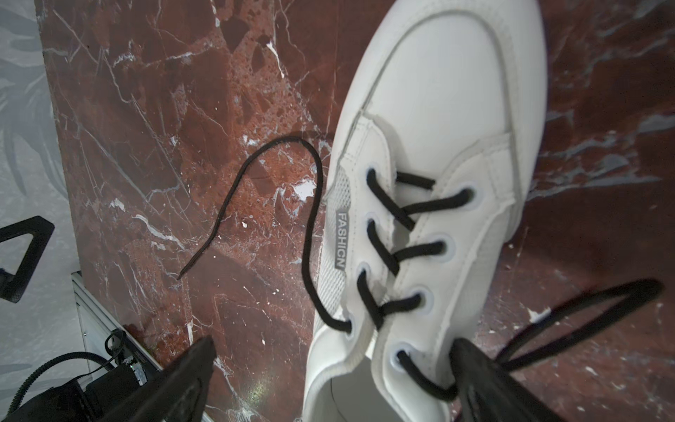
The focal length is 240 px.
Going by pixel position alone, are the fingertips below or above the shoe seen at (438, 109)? In the frame, the fingertips are below the shoe seen at (438, 109).
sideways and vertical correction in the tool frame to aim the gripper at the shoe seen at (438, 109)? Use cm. Aligning the claw with the shoe seen at (438, 109) in the end effector's frame takes 4.1 cm to the right and 8.0 cm up.
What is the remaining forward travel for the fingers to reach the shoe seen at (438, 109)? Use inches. About 1.2 in.
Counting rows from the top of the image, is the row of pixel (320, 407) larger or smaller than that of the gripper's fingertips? The row number is larger for pixel (320, 407).
